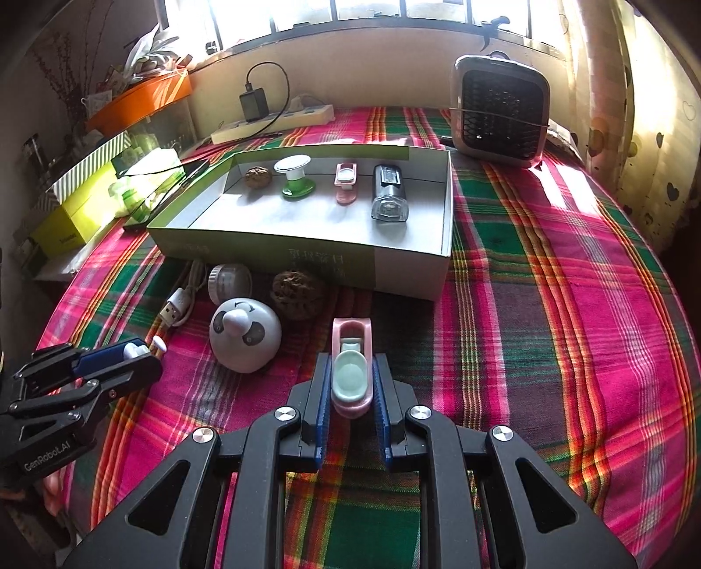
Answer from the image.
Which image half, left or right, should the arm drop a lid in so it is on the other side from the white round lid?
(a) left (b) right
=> (b)
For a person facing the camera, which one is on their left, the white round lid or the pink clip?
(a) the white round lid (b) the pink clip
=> (b)
